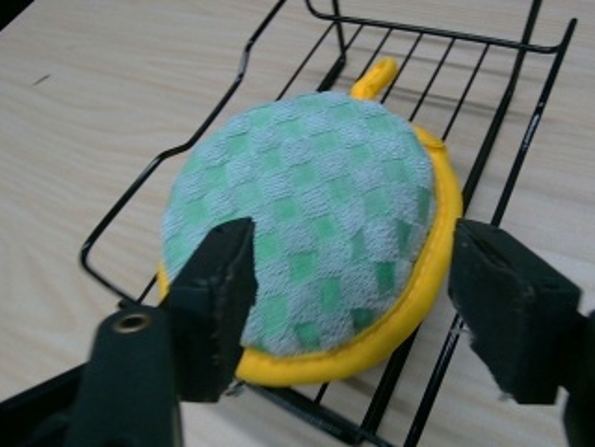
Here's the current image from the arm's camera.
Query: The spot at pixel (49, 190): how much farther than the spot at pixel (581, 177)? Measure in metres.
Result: 0.090
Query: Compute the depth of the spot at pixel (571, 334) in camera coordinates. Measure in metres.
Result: 0.065
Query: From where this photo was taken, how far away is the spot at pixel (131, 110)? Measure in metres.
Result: 0.298
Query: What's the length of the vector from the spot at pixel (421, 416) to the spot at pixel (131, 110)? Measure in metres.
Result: 0.271
